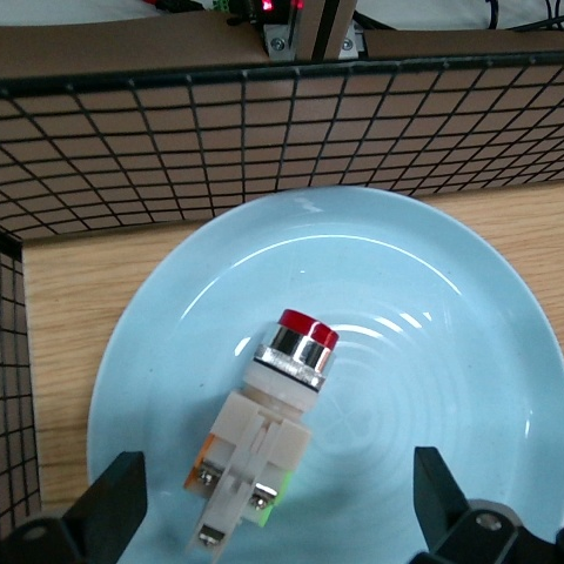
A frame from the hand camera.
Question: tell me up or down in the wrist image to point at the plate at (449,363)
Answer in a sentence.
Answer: As shown by the wrist cam, the gripper reaches the plate in aim by moving up.

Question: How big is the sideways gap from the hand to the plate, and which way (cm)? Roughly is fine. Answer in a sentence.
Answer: Seen from the wrist camera, the plate is offset from the fingertips by 7 cm to the right.

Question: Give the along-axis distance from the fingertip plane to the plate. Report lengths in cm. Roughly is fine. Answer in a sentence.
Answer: In the gripper's forward direction, the gap from the tips to the plate measures 3 cm.

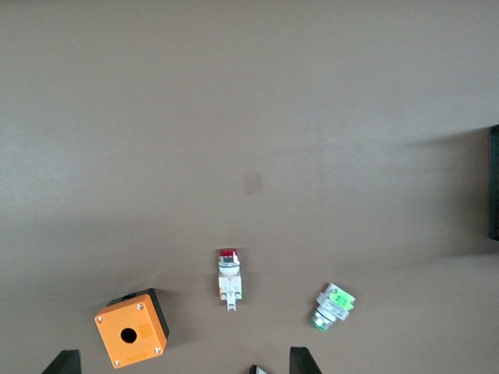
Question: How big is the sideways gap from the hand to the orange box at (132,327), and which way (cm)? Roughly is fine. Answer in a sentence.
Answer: Seen from the wrist camera, the orange box is offset from the fingertips by 9 cm to the left.

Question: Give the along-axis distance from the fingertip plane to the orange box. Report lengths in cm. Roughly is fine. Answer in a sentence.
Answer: In the gripper's forward direction, the gap from the tips to the orange box measures 29 cm.

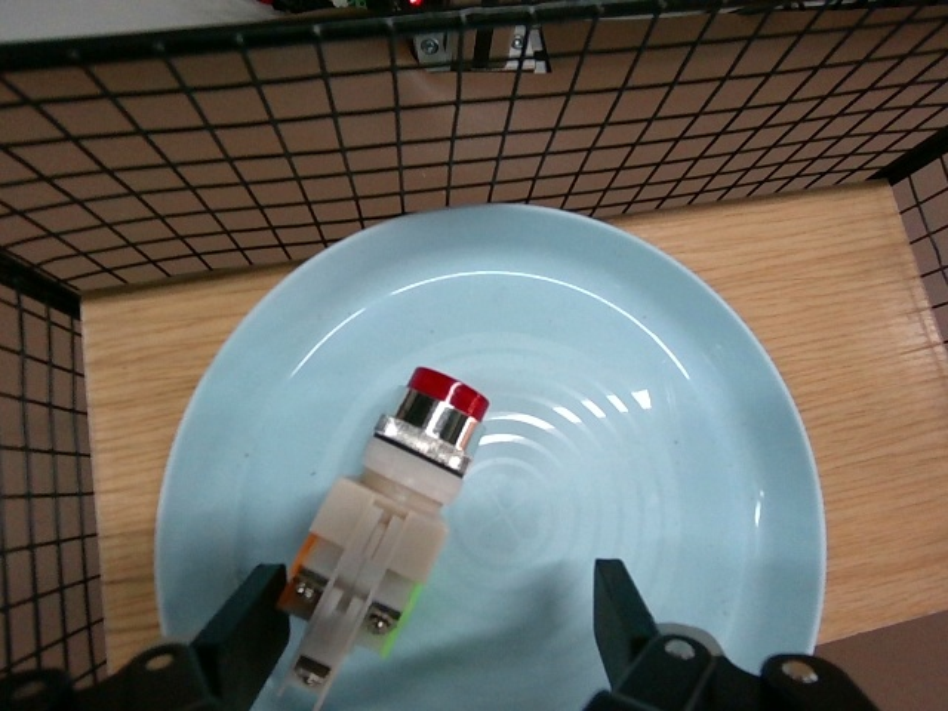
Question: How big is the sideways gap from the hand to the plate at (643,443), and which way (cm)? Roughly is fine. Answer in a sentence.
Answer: Seen from the wrist camera, the plate is offset from the fingertips by 6 cm to the right.

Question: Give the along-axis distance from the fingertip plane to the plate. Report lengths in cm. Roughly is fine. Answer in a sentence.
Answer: In the gripper's forward direction, the gap from the tips to the plate measures 2 cm.

